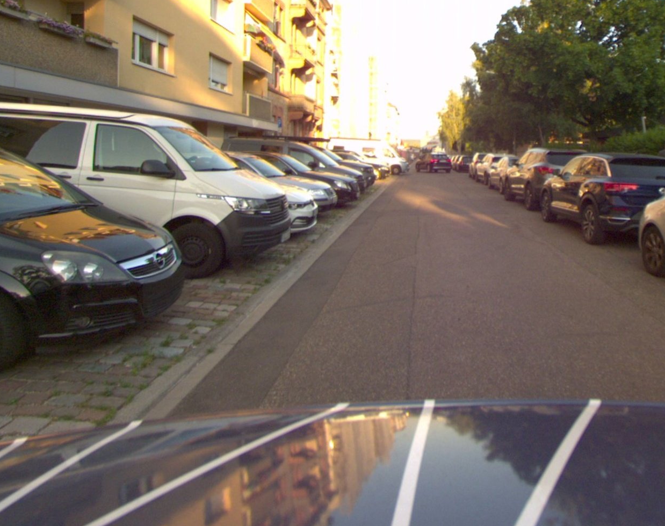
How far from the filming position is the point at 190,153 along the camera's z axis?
7.00m

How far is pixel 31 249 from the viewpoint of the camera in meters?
4.20

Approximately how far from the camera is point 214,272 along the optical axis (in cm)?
645

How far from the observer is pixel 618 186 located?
22.5ft

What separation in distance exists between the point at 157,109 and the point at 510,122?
28.3m

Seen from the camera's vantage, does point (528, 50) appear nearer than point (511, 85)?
Yes

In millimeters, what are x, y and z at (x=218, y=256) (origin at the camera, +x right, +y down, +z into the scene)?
(-1327, -124, 6531)

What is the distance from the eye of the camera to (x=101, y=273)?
13.9 ft

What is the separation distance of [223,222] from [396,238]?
419 cm

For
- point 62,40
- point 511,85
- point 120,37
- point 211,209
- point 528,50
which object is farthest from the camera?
point 511,85

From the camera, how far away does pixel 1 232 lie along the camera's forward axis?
4366 millimetres

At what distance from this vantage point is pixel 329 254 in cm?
862

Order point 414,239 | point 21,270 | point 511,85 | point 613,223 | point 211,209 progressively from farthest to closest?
point 511,85
point 414,239
point 613,223
point 211,209
point 21,270

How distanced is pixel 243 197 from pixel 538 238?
5.49 m

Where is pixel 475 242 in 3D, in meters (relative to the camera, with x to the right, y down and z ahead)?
(2.63, -0.34, 8.76)

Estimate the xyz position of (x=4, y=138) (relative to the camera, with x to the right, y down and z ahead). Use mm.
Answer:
(-4525, -1833, 7750)

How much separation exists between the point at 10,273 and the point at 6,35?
8935mm

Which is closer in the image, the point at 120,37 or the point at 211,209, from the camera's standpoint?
the point at 211,209

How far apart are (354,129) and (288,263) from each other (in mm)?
42068

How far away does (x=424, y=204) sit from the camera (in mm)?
14816

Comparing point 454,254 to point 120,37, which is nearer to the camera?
point 454,254

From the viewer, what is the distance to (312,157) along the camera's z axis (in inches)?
613

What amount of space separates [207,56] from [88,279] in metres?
17.5
